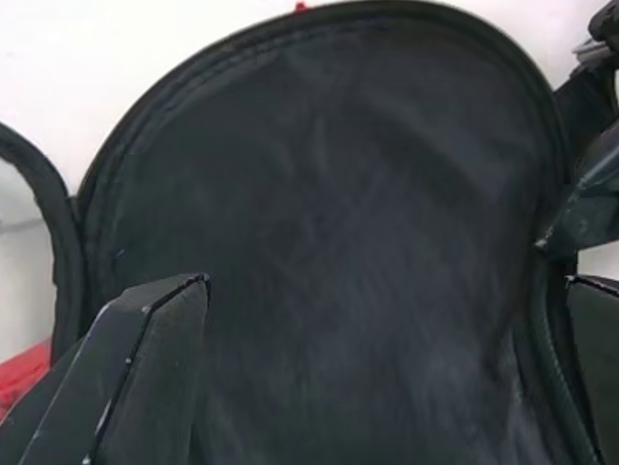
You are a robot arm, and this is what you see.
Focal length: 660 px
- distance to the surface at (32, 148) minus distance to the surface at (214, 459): 2.5 in
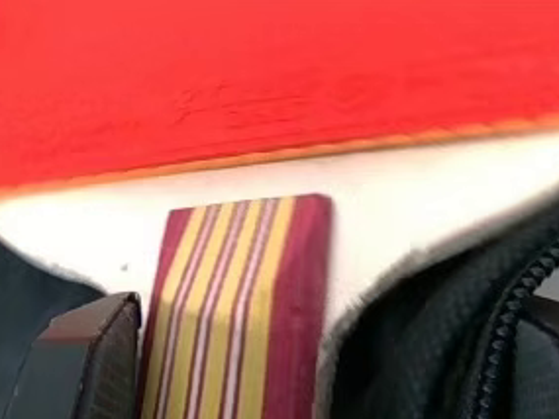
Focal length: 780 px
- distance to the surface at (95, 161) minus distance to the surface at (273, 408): 1.4 in
